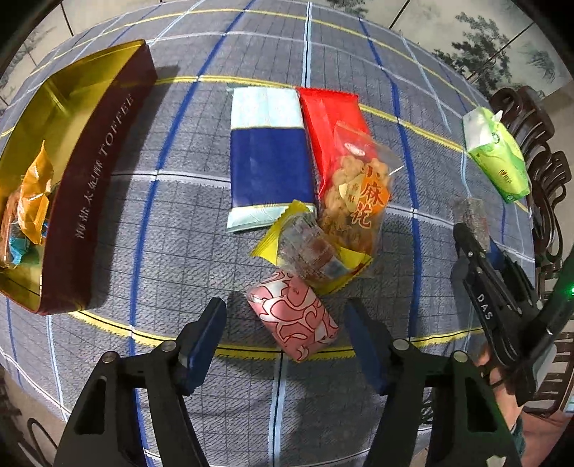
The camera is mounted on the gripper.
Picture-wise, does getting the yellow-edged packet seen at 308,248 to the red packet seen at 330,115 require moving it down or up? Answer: up
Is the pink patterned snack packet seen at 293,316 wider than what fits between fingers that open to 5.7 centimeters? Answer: no
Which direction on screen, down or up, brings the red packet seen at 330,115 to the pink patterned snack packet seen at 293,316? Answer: down
